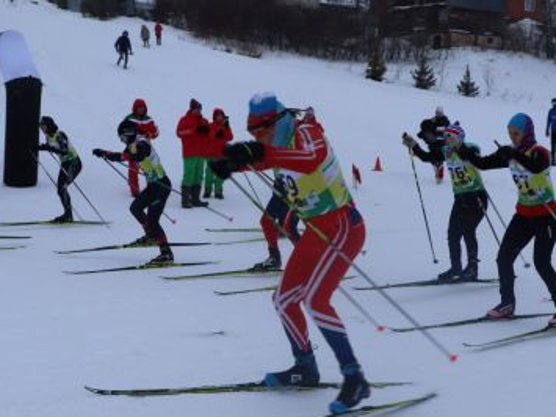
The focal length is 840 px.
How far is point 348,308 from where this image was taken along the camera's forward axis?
7140mm

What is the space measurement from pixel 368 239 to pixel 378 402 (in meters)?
6.15

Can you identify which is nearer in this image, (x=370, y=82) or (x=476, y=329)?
(x=476, y=329)

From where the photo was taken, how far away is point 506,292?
260 inches

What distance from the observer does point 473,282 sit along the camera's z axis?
319 inches

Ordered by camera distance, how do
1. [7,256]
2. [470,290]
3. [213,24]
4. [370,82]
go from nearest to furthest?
[470,290]
[7,256]
[370,82]
[213,24]

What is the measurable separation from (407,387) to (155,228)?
4.59m

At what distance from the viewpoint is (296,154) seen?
4496 millimetres

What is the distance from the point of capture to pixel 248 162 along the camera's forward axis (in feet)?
14.5

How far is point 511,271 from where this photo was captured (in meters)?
6.58

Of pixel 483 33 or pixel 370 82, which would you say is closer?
pixel 370 82

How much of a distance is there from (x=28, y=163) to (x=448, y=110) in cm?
1443

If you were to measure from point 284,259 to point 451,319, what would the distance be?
302 centimetres

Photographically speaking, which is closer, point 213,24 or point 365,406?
point 365,406

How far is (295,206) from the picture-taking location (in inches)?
187

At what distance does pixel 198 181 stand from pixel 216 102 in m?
10.8

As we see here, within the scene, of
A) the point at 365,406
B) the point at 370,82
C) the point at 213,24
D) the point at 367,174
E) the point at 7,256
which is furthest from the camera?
the point at 213,24

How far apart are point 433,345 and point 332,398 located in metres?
1.37

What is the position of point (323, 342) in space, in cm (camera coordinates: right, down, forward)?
(33, 96, 602)

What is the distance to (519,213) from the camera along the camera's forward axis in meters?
6.49

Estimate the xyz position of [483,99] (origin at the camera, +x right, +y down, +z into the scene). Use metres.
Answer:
(7.19, -3.81, 29.12)

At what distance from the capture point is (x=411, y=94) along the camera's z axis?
27473 mm

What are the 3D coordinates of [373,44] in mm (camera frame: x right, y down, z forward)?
(4325, -7403, 37710)
